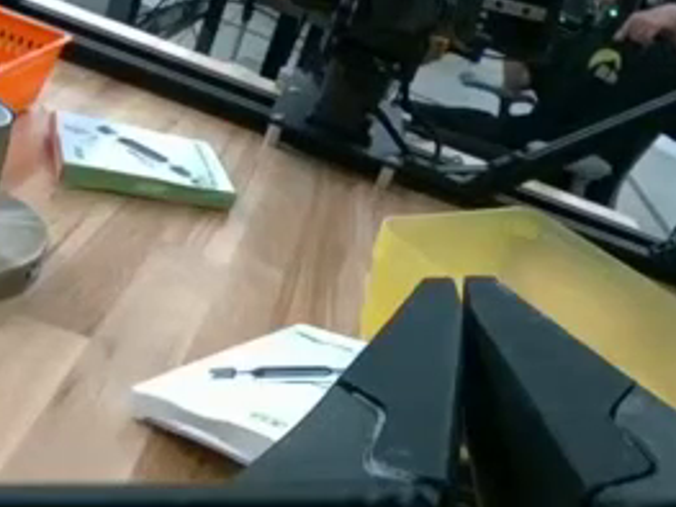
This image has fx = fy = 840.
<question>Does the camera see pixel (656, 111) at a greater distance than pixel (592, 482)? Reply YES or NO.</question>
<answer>YES.</answer>
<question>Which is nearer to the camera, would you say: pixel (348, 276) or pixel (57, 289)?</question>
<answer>pixel (57, 289)</answer>
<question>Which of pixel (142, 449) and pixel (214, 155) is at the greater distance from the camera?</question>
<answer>pixel (214, 155)</answer>
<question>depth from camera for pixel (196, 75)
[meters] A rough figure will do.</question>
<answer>0.80</answer>
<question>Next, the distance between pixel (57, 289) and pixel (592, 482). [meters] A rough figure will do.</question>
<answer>0.42</answer>
